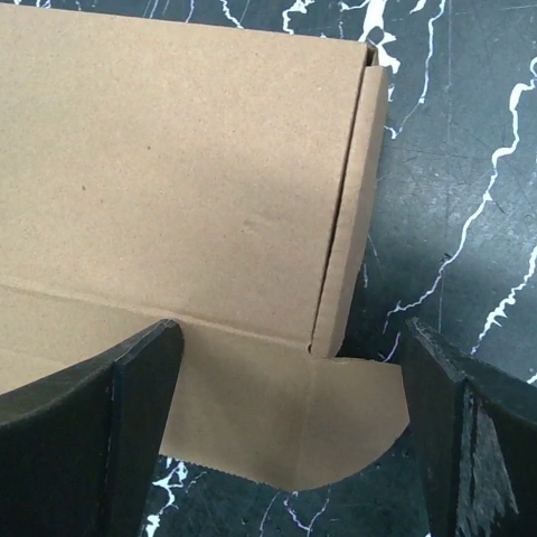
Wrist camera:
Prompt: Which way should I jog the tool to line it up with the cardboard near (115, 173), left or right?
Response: Should be left.

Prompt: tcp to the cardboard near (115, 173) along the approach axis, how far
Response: 4.1 cm ahead.

